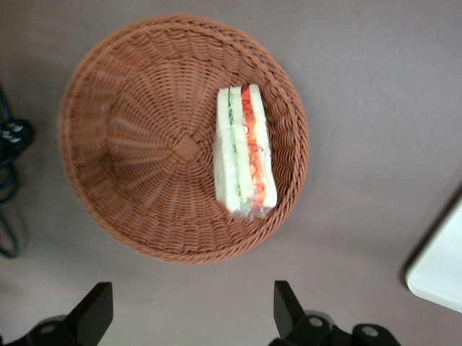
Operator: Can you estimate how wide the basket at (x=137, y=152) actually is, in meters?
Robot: 0.286 m.
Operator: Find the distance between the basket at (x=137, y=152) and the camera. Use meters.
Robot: 0.364 m.
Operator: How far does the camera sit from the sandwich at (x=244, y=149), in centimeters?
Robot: 28.2 cm.
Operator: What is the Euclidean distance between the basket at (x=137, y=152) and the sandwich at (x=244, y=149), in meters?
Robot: 0.159 m.
